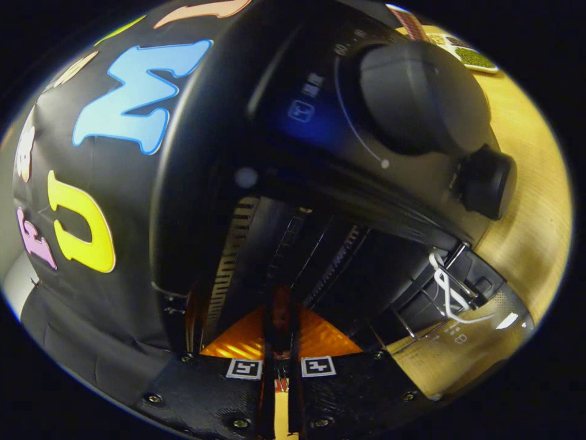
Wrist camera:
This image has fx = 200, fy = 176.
- Estimate how far from the lens the spot at [115, 224] is.
- Estimated at 0.315m.
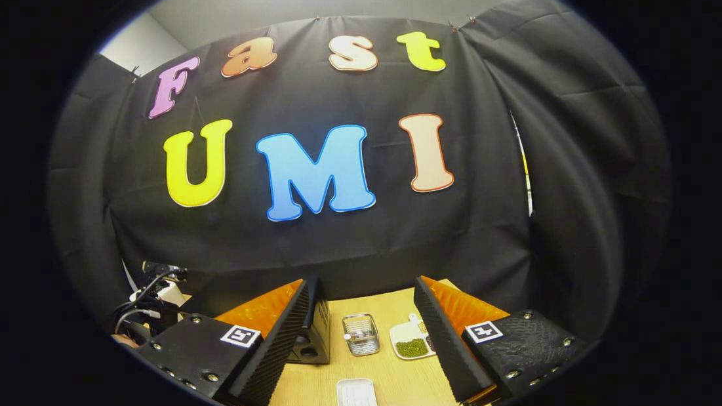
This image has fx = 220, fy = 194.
- Estimate how far from the lens the spot at [450, 273] is.
- Estimated at 0.686m.
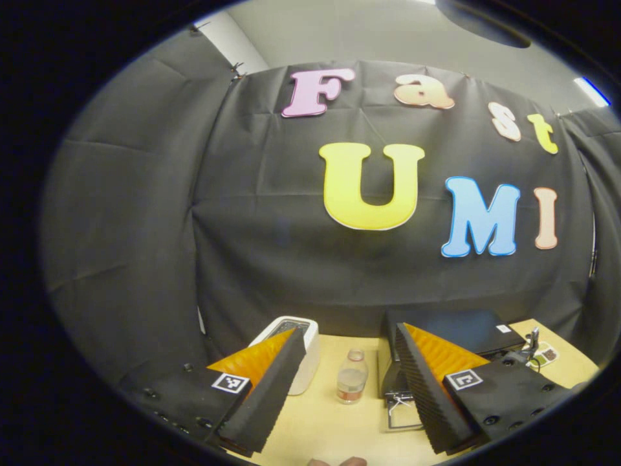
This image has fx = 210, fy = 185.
- Estimate how far from the lens the spot at [272, 88] is.
- Estimated at 0.687m.
